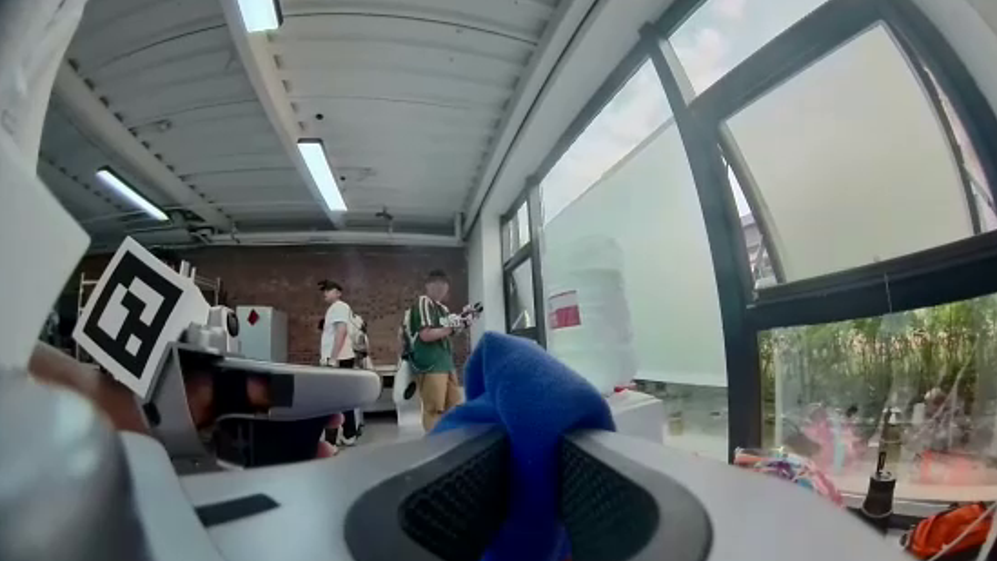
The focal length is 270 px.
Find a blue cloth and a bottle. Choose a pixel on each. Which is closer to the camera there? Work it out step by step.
Blue cloth: at (520, 389), depth ≈ 9.6 cm
Bottle: at (589, 322), depth ≈ 73.0 cm
Depths: 9.6 < 73.0
Answer: blue cloth
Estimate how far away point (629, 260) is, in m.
1.521
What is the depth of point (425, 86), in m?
1.680
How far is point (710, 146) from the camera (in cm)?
90.6
